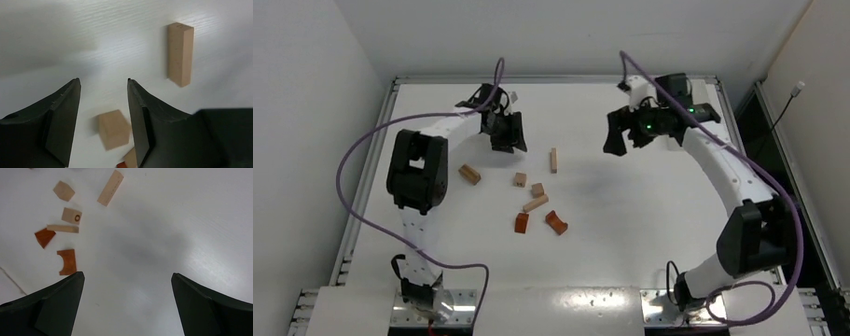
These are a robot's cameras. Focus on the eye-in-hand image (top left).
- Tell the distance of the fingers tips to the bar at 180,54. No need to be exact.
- Something like 0.10 m.
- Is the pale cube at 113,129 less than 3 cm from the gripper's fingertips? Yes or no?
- no
